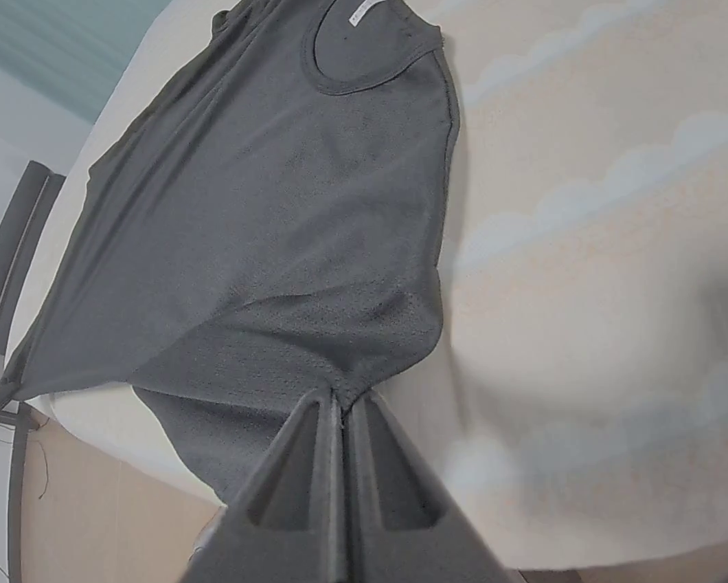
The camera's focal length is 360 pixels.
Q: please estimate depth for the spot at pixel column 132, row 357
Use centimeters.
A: approx. 22.8cm
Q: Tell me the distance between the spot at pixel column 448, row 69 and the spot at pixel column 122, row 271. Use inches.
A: approx. 12.2in
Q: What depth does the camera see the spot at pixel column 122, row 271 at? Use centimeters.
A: approx. 28.3cm
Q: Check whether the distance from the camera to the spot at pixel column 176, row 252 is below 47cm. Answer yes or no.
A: yes
